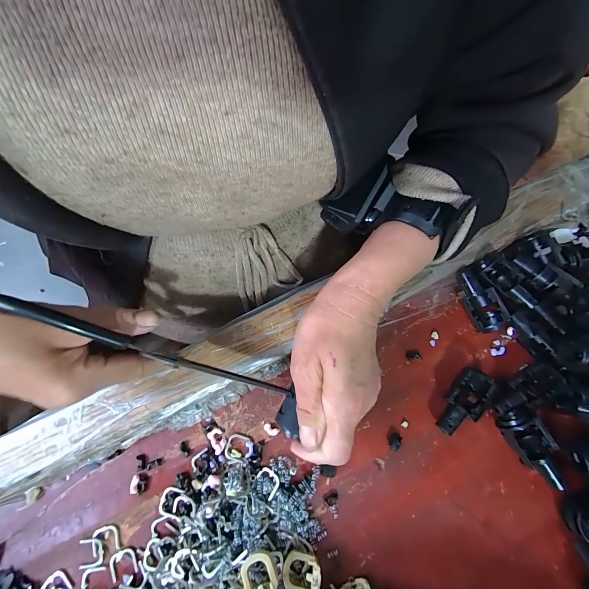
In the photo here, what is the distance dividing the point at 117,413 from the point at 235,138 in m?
0.22

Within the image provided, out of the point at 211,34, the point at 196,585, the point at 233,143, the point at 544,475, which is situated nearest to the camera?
the point at 211,34

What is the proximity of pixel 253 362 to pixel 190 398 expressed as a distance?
0.185 ft

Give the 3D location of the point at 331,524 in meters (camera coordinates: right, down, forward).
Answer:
(0.028, 0.169, 0.208)

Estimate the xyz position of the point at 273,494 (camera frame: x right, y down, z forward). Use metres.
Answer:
(-0.015, 0.148, 0.209)

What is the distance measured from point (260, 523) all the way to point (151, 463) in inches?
3.68

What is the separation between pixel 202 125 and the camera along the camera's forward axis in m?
0.11

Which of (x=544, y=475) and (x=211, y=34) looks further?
(x=544, y=475)

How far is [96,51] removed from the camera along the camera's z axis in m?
0.09

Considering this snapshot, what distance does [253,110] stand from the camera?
10.5 cm

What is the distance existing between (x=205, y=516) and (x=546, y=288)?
323mm

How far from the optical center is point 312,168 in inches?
5.14

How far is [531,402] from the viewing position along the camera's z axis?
0.21 m

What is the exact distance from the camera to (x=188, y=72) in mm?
95

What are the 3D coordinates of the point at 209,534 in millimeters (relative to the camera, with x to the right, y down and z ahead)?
(-59, 167, 197)

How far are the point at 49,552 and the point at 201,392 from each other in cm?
15.5

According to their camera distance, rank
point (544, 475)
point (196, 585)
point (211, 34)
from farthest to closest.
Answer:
point (544, 475)
point (196, 585)
point (211, 34)

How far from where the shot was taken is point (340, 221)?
211mm

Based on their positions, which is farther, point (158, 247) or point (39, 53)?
point (158, 247)

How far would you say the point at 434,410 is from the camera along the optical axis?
229mm

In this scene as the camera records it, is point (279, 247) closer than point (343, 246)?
Yes

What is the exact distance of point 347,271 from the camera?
0.602 ft

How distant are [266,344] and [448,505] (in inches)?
7.18
